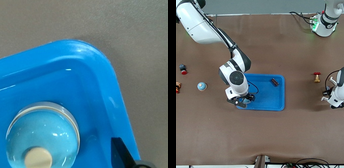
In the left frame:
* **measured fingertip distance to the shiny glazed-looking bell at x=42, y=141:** 0.8 inches
